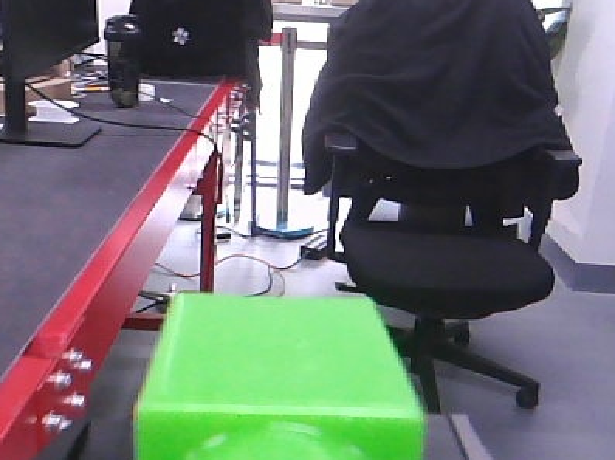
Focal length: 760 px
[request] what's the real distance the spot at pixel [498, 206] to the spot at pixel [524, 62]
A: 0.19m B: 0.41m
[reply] B
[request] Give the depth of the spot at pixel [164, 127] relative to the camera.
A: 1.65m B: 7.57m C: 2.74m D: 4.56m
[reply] A
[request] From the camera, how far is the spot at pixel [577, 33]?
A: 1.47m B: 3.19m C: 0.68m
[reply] B
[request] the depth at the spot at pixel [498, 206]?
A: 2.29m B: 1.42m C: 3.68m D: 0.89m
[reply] A
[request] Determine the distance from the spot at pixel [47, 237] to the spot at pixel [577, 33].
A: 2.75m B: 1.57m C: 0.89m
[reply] A
